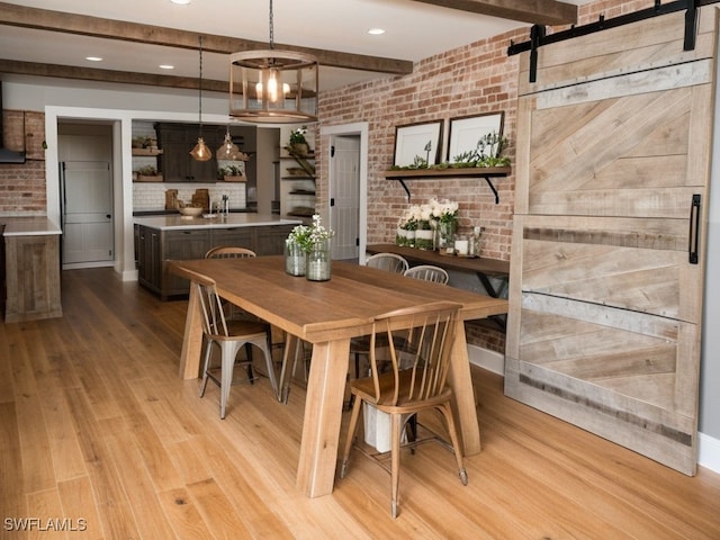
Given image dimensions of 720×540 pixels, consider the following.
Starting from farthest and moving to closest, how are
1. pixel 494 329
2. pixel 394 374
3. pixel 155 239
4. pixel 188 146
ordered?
1. pixel 188 146
2. pixel 155 239
3. pixel 494 329
4. pixel 394 374

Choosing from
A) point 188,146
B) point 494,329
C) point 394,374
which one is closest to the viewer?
point 394,374

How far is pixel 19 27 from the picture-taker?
480 cm

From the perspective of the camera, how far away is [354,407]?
297 cm

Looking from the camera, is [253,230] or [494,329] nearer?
[494,329]

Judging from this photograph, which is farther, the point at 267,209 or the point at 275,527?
the point at 267,209

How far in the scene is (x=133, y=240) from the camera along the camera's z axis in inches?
342

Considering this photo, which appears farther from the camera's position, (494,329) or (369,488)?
(494,329)

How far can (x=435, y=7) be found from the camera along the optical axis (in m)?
4.33

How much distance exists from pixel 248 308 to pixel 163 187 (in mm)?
7397

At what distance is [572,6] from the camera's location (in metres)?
4.11

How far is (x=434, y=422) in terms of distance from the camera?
12.2 ft

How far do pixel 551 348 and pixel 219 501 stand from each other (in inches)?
87.0

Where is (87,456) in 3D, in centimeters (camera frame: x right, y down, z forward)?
(-140, 96, 319)

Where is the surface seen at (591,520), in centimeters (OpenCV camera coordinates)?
(100, 108, 267)

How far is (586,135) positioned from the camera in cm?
366

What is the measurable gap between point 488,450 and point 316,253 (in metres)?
1.51

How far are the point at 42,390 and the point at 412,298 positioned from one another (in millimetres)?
2648

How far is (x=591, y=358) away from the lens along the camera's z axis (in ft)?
11.9

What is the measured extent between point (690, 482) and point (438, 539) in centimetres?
143

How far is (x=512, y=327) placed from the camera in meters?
4.15

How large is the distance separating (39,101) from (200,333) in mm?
5372

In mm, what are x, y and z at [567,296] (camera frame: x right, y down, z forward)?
(1270, 162, 3791)
